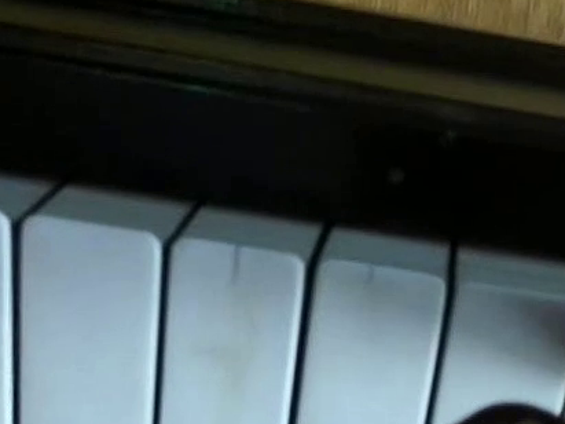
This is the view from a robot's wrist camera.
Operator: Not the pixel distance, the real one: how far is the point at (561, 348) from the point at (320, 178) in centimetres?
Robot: 5.2
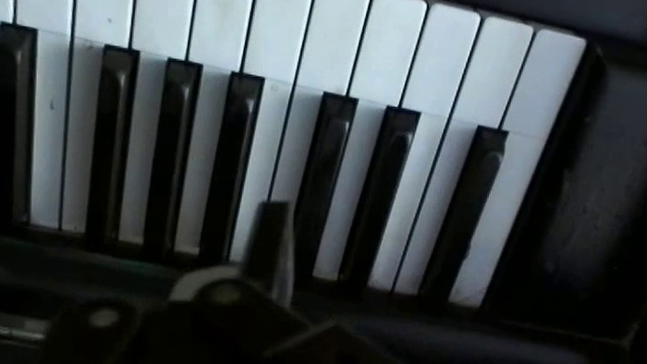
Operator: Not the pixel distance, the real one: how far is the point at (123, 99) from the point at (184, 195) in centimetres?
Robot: 5.6
